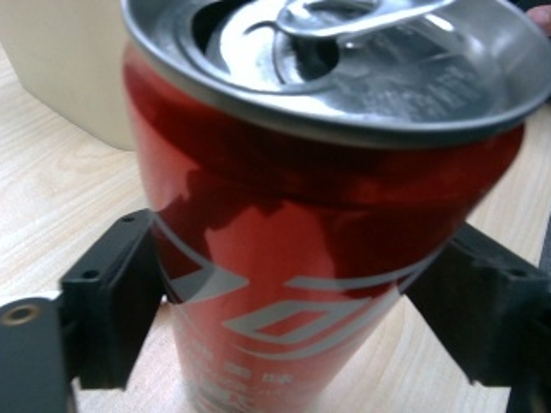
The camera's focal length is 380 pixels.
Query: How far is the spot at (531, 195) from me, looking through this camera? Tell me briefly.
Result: Depth: 260 mm.
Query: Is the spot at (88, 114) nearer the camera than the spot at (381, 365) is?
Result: No
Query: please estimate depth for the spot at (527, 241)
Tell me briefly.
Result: Looks like 232 mm.
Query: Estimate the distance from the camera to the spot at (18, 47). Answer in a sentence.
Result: I'd say 229 mm.
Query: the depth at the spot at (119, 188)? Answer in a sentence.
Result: It's 218 mm away.
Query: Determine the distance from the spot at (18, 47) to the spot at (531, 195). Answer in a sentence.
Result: I get 351 mm.
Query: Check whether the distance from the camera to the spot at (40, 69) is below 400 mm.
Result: Yes
